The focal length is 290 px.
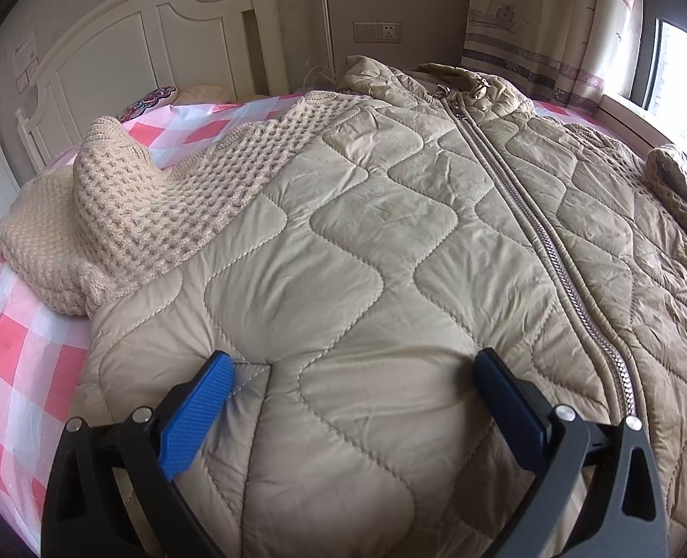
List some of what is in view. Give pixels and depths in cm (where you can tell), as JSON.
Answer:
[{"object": "bed", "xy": [22, 353]}, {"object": "jacket", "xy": [378, 256], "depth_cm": 14.7}]

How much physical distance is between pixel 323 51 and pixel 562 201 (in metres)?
1.02

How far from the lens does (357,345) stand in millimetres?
111

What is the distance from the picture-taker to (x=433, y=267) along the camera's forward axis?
5.49 inches

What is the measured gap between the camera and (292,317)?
0.406 feet

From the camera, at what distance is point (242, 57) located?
770 millimetres

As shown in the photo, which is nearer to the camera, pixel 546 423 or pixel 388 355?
pixel 546 423

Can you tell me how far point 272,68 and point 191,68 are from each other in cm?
32.2

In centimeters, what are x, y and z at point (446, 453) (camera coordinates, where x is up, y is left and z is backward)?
(-6.0, -3.4, -8.1)

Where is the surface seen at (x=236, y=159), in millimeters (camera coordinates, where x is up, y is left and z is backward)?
(98, 89, -214)

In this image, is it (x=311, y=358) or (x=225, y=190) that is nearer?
(x=311, y=358)

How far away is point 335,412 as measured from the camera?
0.10 meters

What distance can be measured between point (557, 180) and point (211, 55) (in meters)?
1.13

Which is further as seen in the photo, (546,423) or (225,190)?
(225,190)

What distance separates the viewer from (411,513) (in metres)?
0.07

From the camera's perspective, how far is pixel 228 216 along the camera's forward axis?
0.552 ft

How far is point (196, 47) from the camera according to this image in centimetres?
69.6

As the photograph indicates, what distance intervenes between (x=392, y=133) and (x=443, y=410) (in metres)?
0.22
